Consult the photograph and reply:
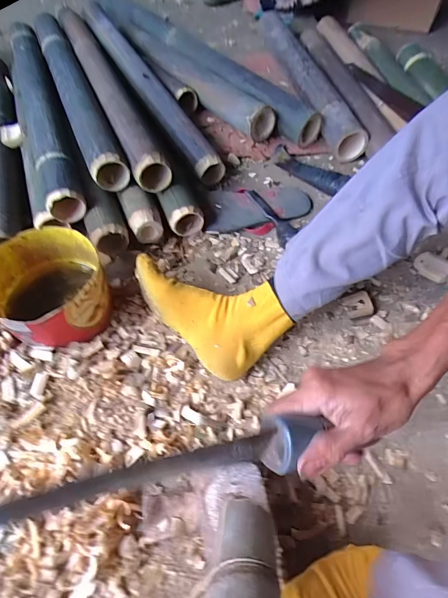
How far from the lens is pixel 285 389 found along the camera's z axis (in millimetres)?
489

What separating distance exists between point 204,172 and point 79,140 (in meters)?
0.225

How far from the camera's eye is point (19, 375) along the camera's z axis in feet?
1.559

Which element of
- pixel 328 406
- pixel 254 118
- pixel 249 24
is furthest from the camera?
pixel 249 24

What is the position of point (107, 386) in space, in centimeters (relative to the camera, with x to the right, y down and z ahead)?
(-15.4, 11.6, 47.3)

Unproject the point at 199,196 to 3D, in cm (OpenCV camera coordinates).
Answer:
(-4.5, -18.6, 66.9)

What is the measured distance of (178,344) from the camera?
531 millimetres

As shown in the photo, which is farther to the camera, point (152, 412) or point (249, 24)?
point (249, 24)

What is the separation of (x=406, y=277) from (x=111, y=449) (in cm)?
51.8

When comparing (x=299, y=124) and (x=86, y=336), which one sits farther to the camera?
(x=299, y=124)

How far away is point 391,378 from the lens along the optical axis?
0.275m

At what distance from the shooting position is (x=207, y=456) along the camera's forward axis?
0.241m

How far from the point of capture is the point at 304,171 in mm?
731

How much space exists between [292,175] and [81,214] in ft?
1.358

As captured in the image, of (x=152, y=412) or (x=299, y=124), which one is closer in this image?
(x=152, y=412)

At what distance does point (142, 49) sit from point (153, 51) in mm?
28

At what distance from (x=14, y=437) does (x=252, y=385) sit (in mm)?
305

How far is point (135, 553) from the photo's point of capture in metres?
0.379

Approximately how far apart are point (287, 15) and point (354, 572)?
147.1 centimetres

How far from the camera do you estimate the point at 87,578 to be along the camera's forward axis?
355mm

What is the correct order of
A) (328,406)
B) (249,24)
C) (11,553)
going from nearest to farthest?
1. (328,406)
2. (11,553)
3. (249,24)

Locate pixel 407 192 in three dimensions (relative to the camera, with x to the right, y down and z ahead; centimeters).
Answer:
(20.1, -11.6, 40.1)

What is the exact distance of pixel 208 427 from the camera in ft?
1.492
